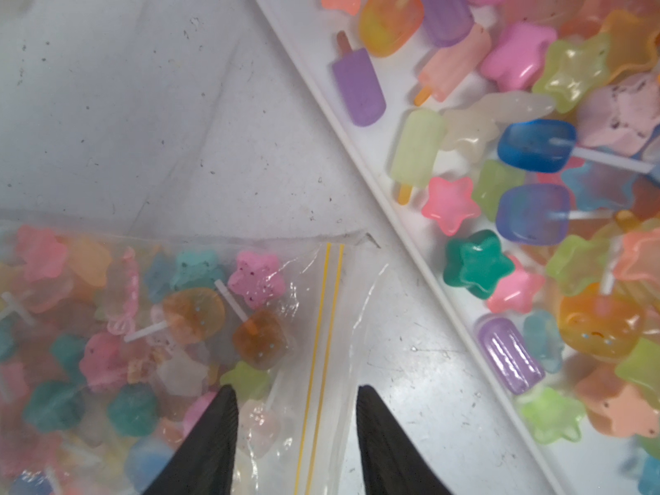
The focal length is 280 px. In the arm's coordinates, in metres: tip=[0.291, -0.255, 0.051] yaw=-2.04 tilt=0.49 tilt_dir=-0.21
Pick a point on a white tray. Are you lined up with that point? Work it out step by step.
White tray: pixel (583, 468)
Where the gripper would land: (310, 366)
Offset right in the image ≈ 0.111 m
Offset up in the image ≈ -0.036 m
Image right, in the arm's axes = (cos(yaw), sin(yaw)) = (cos(-2.04), sin(-2.04)) = (-0.452, -0.892)
Image up, in the arm's axes = (-sin(yaw), cos(yaw)) = (0.892, -0.452)
Move = offset right × image right + offset up × image up = 0.111 × (-0.452, -0.892) + (-0.036) × (0.892, -0.452) = (-0.082, -0.083) m
Target = tip + move = (0.291, -0.255) + (-0.082, -0.083) = (0.209, -0.338) m
Distance to move = √((-0.082)² + (-0.083)²) = 0.117 m
Lined up (within 0.02 m)? 0.117 ≥ 0.02, so no
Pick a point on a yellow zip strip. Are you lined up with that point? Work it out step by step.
Yellow zip strip: pixel (327, 243)
Where the gripper would land: (310, 366)
Offset right in the image ≈ 0.008 m
Offset up in the image ≈ 0.051 m
Image right, in the arm's axes = (cos(yaw), sin(yaw)) = (cos(-2.04), sin(-2.04)) = (-0.452, -0.892)
Image up, in the arm's axes = (-sin(yaw), cos(yaw)) = (0.892, -0.452)
Move = offset right × image right + offset up × image up = 0.008 × (-0.452, -0.892) + 0.051 × (0.892, -0.452) = (0.042, -0.030) m
Target = tip + move = (0.291, -0.255) + (0.042, -0.030) = (0.333, -0.285) m
Distance to move = √(0.042² + (-0.030)²) = 0.052 m
Lined up (within 0.02 m)? 0.052 ≥ 0.02, so no
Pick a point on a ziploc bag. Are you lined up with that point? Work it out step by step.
Ziploc bag: pixel (99, 334)
Where the gripper would land: (310, 366)
Offset right in the image ≈ -0.091 m
Offset up in the image ≈ 0.014 m
Image right, in the arm's axes = (cos(yaw), sin(yaw)) = (cos(-2.04), sin(-2.04)) = (-0.452, -0.892)
Image up, in the arm's axes = (-sin(yaw), cos(yaw)) = (0.892, -0.452)
Move = offset right × image right + offset up × image up = -0.091 × (-0.452, -0.892) + 0.014 × (0.892, -0.452) = (0.054, 0.075) m
Target = tip + move = (0.291, -0.255) + (0.054, 0.075) = (0.345, -0.180) m
Distance to move = √(0.054² + 0.075²) = 0.092 m
Lined up (within 0.02 m)? 0.092 ≥ 0.02, so no
